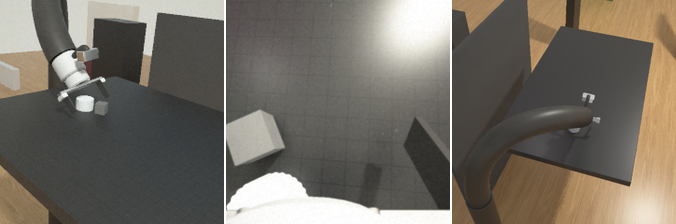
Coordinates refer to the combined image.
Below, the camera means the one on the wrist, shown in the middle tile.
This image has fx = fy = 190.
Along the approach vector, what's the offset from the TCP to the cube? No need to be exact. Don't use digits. five millimetres
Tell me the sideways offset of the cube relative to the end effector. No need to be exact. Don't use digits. left thirty-four millimetres
